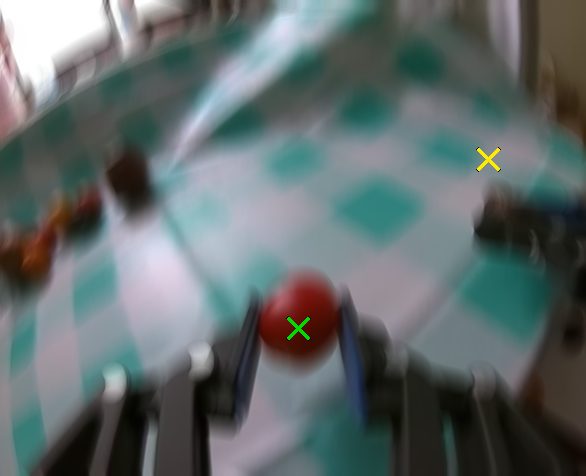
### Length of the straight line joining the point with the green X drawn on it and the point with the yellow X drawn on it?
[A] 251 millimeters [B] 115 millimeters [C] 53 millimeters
[A]

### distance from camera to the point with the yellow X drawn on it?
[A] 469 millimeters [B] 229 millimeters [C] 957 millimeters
[B]

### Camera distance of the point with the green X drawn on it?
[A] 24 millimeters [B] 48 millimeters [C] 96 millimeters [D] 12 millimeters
[C]

